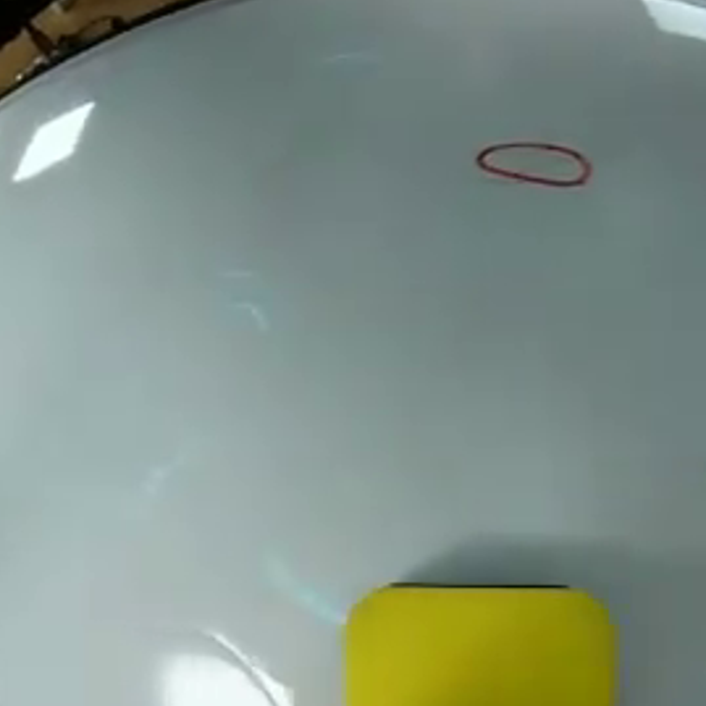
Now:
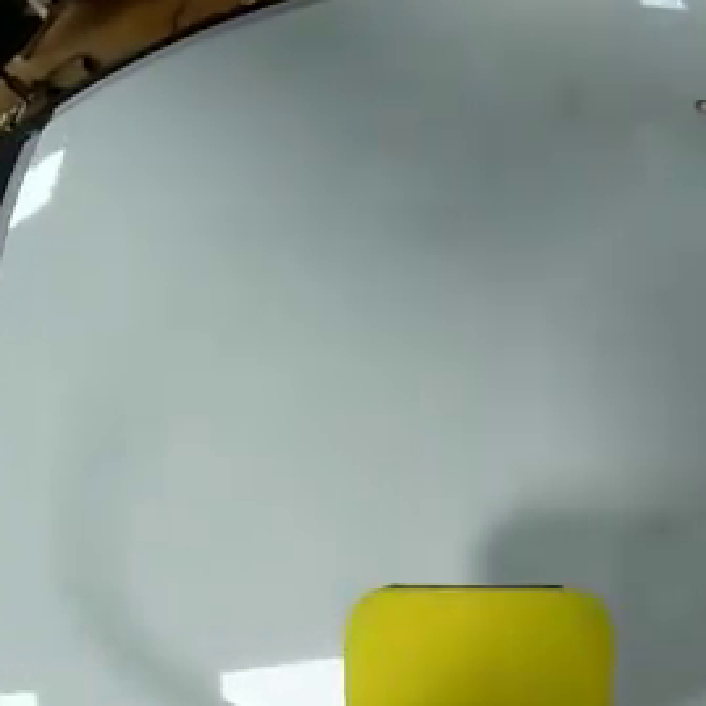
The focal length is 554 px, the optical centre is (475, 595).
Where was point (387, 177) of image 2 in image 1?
[54, 326]
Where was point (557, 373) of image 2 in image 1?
[137, 633]
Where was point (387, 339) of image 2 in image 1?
[13, 558]
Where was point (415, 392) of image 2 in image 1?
[28, 627]
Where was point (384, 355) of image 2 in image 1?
[10, 576]
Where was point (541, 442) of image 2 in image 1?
out of view
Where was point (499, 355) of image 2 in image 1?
[90, 599]
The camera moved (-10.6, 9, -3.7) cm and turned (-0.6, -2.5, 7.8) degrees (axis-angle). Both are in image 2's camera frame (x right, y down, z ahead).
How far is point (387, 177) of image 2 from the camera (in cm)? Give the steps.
Same point in image 1: (54, 326)
Lens distortion: too large to triangulate
Depth by eye ≈ 16.5 cm
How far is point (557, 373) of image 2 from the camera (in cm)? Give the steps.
Same point in image 1: (137, 633)
Lens distortion: too large to triangulate
Depth by eye ≈ 16.5 cm
